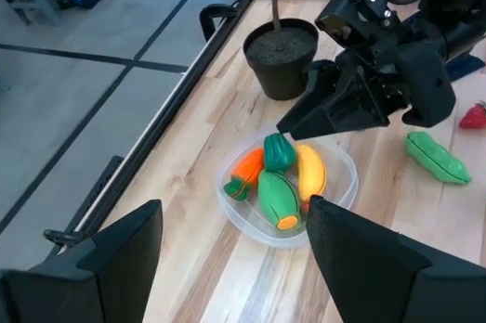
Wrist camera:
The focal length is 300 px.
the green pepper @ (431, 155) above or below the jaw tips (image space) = above
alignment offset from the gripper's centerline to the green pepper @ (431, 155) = right by 28.6 centimetres, down by 7.3 centimetres
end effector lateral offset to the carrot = right by 5.3 centimetres
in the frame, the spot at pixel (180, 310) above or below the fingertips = below
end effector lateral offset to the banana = right by 13.8 centimetres
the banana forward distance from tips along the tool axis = 29.4 centimetres
